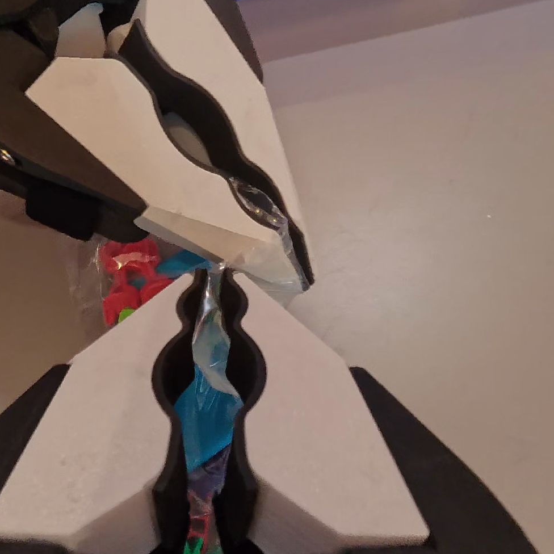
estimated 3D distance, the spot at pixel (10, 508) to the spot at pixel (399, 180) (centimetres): 22
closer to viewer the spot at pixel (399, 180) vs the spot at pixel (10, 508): spot at pixel (10, 508)
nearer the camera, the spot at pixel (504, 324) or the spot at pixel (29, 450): spot at pixel (29, 450)
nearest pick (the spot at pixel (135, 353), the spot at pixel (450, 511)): spot at pixel (450, 511)
